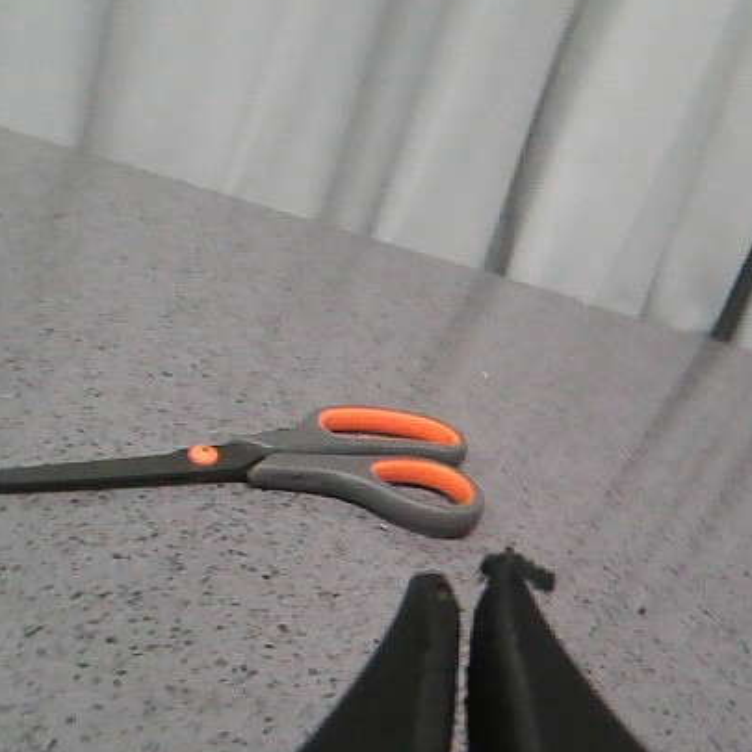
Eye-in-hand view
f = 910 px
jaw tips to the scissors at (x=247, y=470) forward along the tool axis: 20 centimeters.
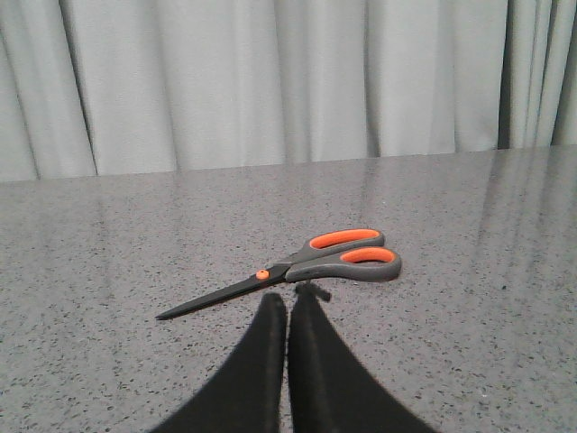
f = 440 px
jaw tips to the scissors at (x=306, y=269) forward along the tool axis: 20 centimeters.
